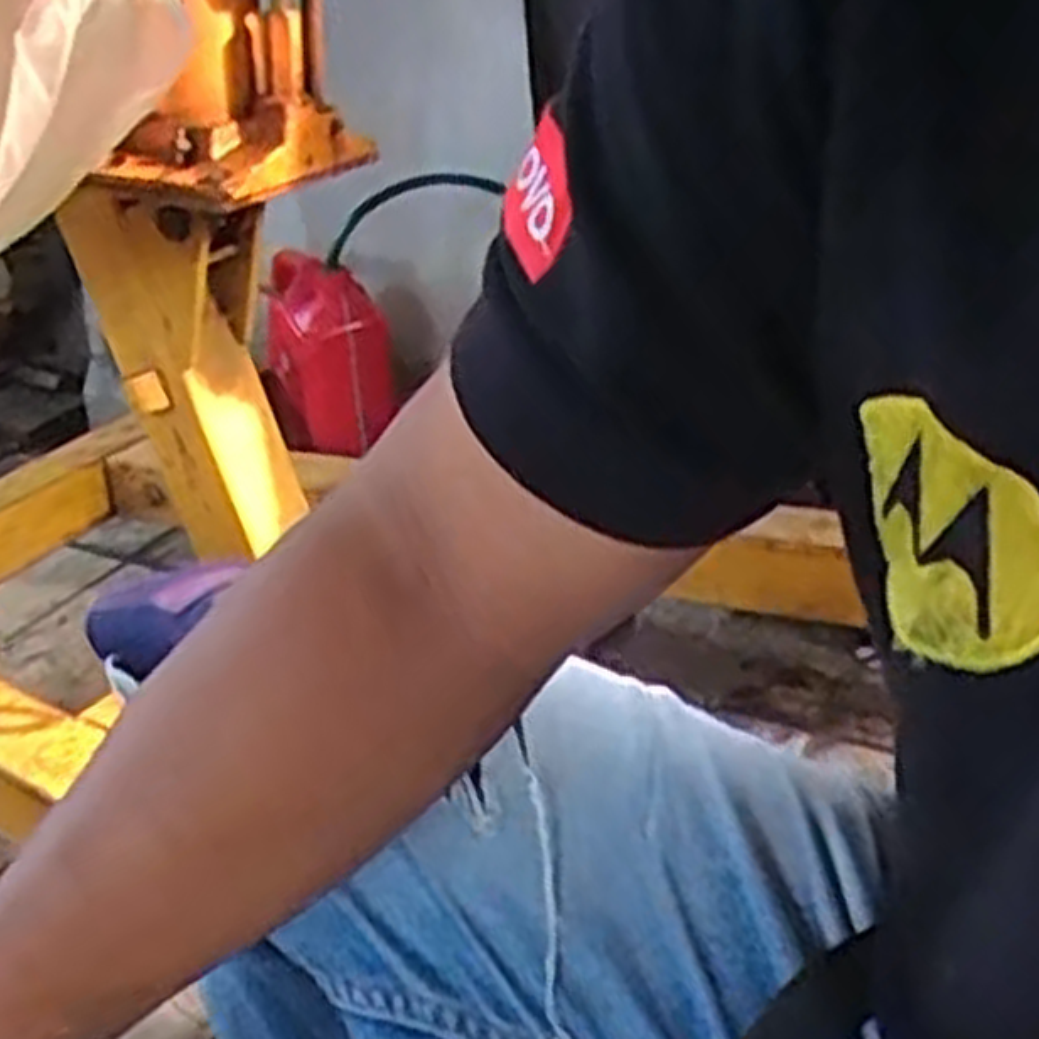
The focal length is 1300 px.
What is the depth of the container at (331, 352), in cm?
164.0
